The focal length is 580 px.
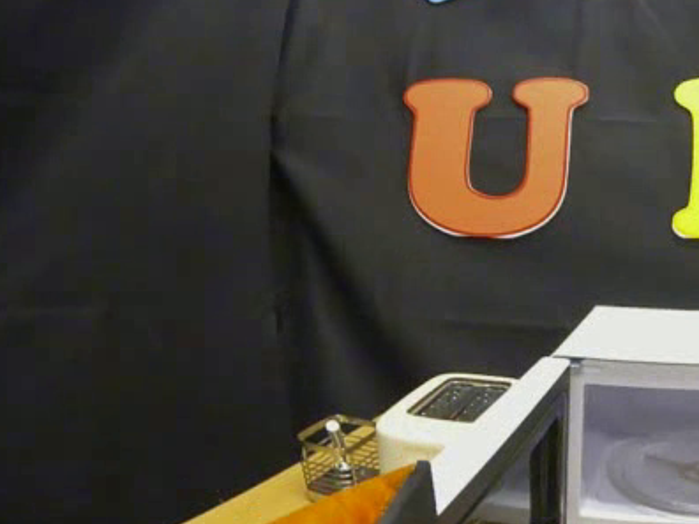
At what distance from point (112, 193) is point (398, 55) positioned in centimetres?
53.5

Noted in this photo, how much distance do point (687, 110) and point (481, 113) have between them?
1.072 ft

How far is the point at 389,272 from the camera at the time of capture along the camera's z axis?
920 mm

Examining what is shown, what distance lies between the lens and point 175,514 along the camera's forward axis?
86.6 cm

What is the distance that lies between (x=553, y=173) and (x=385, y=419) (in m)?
0.505

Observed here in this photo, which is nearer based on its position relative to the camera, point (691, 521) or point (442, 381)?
point (691, 521)

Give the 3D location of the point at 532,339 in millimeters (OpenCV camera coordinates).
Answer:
(273, 137, 821)

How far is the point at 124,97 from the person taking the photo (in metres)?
0.800

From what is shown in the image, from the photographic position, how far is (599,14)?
75.6cm

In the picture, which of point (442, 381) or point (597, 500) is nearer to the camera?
point (597, 500)

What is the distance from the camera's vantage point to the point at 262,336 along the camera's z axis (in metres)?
0.987

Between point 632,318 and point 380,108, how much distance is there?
0.574m

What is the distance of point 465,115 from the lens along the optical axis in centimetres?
85.9

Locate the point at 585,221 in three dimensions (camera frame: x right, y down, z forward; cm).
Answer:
(34.7, -6.8, 78.0)

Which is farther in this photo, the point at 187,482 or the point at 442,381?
the point at 187,482

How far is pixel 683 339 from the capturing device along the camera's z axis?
18.15 inches

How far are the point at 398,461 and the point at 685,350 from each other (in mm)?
287

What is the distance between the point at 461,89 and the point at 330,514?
85.0 cm

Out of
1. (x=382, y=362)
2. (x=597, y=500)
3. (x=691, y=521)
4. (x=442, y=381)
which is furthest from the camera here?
(x=382, y=362)

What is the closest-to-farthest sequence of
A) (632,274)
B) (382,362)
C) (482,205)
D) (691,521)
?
1. (691,521)
2. (632,274)
3. (482,205)
4. (382,362)

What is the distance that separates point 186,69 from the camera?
33.83 inches

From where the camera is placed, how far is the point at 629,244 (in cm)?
75.0

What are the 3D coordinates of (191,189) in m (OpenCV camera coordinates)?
(-0.264, -0.122, 0.892)
